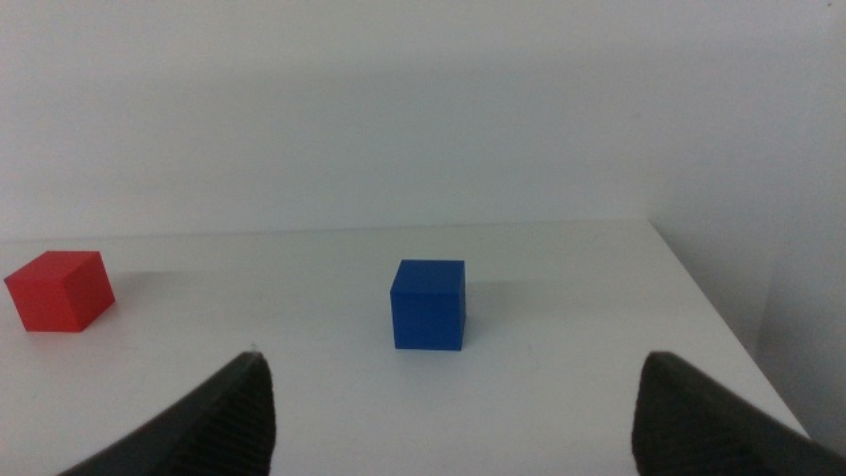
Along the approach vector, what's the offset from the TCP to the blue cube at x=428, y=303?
28.3 centimetres along the approach axis.
